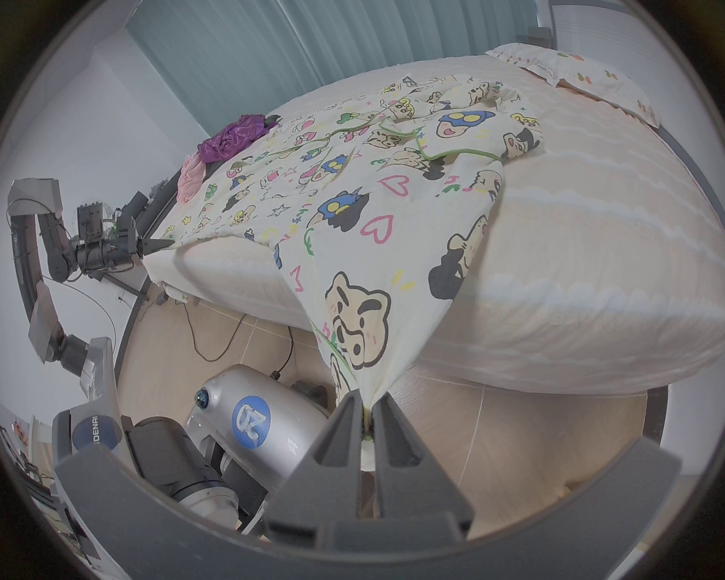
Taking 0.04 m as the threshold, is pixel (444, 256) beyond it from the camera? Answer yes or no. Yes
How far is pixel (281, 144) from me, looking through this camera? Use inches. Looks like 12.9 in.
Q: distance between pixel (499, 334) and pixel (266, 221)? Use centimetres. Roughly 23.4 cm.
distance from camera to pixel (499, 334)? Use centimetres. Close to 12.3 cm.
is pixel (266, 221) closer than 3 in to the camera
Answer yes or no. No
